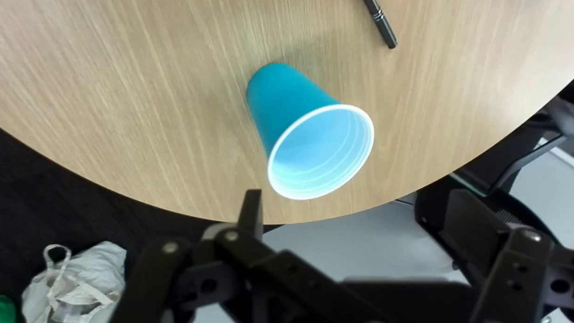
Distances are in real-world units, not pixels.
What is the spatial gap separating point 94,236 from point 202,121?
1.252m

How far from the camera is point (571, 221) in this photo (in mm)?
1225

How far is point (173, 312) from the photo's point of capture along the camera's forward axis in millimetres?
92

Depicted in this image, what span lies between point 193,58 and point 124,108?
0.078m

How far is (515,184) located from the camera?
4.475 feet

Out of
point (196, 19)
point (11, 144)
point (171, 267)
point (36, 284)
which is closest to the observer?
point (171, 267)

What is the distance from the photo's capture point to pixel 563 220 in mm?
1231

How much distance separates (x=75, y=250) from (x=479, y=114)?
146.9cm

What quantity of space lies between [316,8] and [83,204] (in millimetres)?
1241

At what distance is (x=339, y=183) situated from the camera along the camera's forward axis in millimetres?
304

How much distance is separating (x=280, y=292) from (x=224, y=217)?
0.385 meters

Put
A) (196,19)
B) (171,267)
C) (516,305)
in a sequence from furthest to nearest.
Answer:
(196,19)
(171,267)
(516,305)

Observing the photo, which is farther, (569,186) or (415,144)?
(569,186)

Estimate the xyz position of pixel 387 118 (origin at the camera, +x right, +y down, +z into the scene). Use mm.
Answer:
(137, -59, 466)

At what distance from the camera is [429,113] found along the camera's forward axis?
499 millimetres

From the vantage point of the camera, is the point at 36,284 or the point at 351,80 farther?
the point at 36,284

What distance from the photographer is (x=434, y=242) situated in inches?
55.80

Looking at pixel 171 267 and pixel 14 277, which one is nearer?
pixel 171 267

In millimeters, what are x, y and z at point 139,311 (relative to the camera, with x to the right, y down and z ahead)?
(-36, 36, 83)

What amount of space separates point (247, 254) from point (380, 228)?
1471mm

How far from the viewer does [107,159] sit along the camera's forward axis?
0.340 metres

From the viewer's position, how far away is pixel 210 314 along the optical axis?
4.239 feet

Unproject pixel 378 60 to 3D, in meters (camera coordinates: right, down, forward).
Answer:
(0.105, -0.116, 0.395)
